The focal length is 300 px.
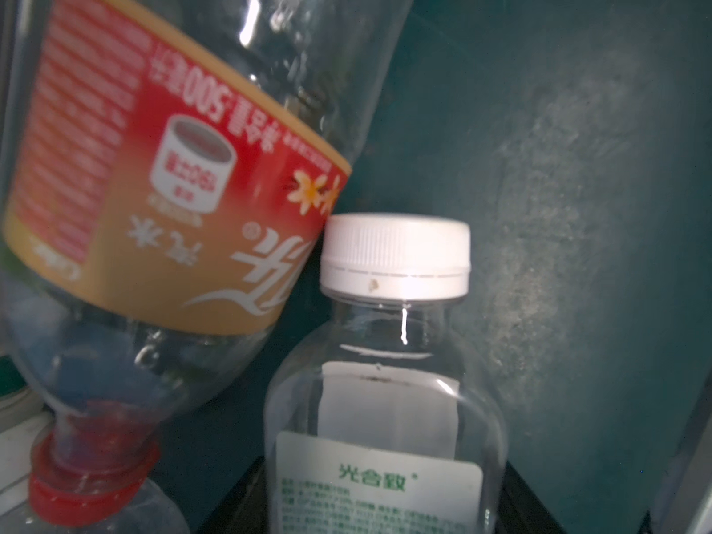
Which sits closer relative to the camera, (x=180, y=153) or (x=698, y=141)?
(x=180, y=153)

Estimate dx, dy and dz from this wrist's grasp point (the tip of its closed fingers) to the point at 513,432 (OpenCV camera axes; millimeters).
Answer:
(57, 1, 19)

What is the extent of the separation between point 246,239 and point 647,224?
124 millimetres

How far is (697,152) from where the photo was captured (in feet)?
0.302

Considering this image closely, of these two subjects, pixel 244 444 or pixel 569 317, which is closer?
pixel 569 317

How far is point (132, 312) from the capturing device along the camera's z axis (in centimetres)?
6.6

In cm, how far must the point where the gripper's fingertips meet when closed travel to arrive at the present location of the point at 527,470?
6.9

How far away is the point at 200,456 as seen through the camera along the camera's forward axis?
0.424 ft

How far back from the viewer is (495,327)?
0.346ft

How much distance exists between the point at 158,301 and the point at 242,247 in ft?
0.069

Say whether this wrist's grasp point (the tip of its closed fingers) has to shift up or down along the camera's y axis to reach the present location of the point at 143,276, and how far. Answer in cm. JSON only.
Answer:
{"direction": "up", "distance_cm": 5.7}

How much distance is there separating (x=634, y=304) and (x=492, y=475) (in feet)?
0.254

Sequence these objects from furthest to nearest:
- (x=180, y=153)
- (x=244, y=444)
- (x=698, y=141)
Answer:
(x=244, y=444) > (x=698, y=141) > (x=180, y=153)

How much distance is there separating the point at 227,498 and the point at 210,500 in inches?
3.24

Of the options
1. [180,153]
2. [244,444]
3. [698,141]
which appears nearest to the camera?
[180,153]

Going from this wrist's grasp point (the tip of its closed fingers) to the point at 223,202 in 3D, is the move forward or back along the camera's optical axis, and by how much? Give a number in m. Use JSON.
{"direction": "back", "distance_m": 0.027}

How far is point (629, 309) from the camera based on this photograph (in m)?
0.098

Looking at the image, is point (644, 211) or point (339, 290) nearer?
point (339, 290)

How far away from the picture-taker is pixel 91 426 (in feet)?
0.250

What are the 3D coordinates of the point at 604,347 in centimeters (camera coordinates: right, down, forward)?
(8.9, 2.7, 10.0)

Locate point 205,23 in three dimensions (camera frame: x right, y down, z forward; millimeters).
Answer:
(-25, -38, 55)

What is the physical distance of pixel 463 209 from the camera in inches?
4.09

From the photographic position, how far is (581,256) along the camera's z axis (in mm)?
99

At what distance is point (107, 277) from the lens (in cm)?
6.3

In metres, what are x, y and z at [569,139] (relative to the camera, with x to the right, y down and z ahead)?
(0.069, -0.038, 0.097)

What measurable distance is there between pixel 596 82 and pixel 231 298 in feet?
0.401
